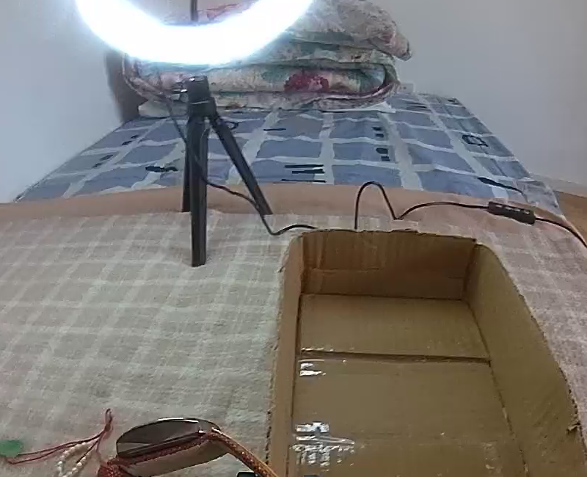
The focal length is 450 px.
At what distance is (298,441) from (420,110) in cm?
121.9

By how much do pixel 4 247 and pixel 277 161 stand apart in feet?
1.579

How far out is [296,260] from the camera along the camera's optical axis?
375 millimetres

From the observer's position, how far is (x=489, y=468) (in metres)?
0.238

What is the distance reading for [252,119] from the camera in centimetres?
112.0

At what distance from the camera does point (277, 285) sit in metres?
0.431

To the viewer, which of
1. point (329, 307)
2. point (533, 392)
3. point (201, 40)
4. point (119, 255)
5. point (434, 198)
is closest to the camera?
point (533, 392)

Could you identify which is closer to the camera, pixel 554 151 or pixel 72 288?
pixel 72 288

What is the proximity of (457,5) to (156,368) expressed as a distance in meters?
1.625

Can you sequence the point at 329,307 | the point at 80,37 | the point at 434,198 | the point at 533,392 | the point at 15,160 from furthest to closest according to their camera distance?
1. the point at 80,37
2. the point at 15,160
3. the point at 434,198
4. the point at 329,307
5. the point at 533,392

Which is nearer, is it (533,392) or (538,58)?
(533,392)

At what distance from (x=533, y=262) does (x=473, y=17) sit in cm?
133.6

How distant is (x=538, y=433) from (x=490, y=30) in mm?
1616

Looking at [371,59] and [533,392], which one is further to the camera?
[371,59]

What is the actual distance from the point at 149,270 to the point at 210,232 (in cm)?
9.5

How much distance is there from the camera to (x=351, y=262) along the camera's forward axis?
1.297 feet

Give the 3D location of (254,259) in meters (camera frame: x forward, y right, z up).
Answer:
(0.476, -0.041, -0.022)

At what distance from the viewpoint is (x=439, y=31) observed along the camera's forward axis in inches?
58.42

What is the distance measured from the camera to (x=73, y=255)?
509 mm

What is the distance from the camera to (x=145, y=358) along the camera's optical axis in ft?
1.131

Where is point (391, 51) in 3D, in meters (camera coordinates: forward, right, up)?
(1.106, 0.253, 0.505)

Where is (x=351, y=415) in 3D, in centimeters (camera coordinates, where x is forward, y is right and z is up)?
(28.4, 4.0, -11.7)

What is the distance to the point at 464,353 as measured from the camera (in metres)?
0.334
